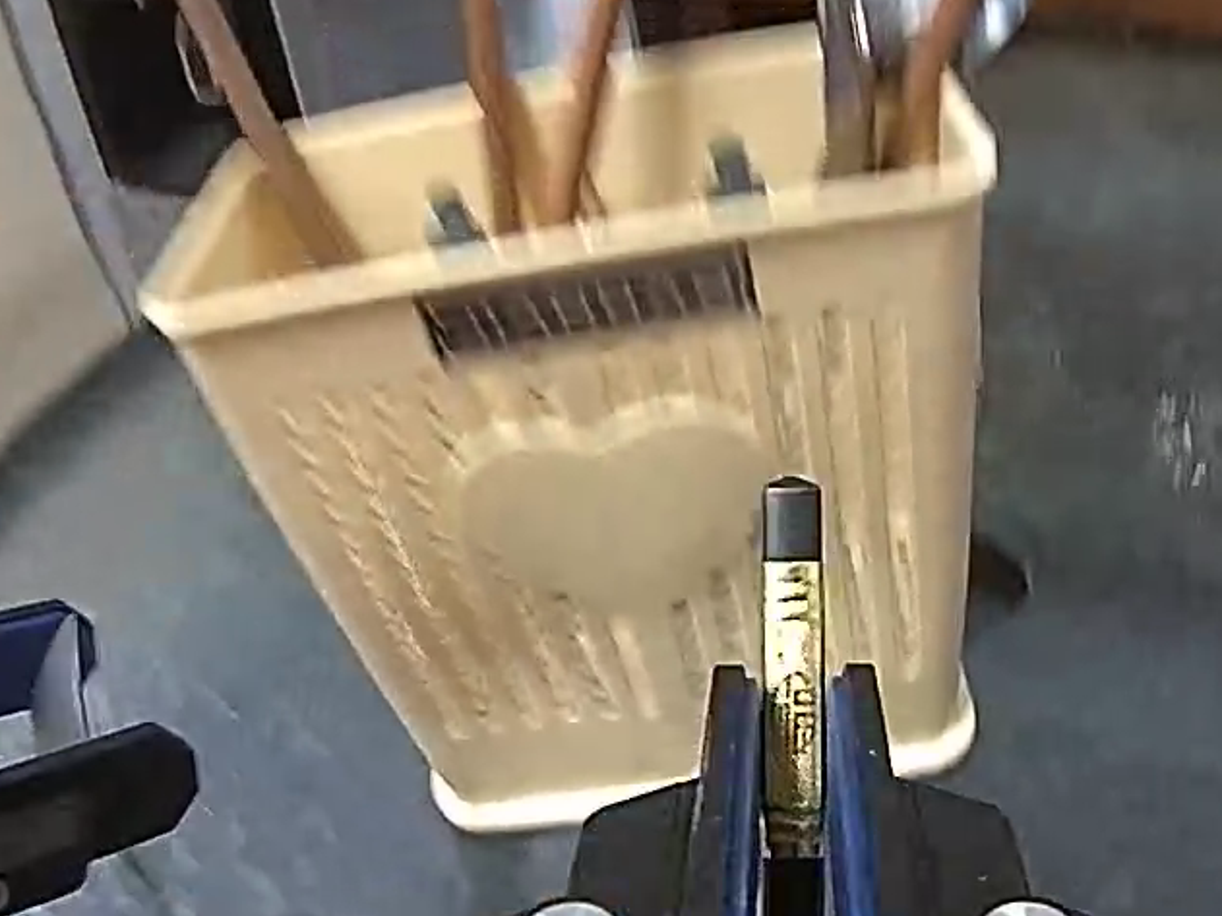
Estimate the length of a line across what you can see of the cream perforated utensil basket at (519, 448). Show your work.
True span ≈ 13.1 cm
Edge pixels: (253, 486), (974, 384)
Span in the image = sqrt((974 - 253)^2 + (486 - 384)^2) = 728 px
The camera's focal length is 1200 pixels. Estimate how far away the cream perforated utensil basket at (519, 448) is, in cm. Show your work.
Distance from the camera = focal length * true span / span in the image = 1200 * 13.1 / 728 = 21.6 cm
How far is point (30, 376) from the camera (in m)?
1.04
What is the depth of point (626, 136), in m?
0.24
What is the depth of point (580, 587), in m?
0.23
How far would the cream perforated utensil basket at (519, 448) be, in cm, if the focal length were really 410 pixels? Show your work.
Distance from the camera = focal length * true span / span in the image = 410 * 13.1 / 728 = 7.4 cm
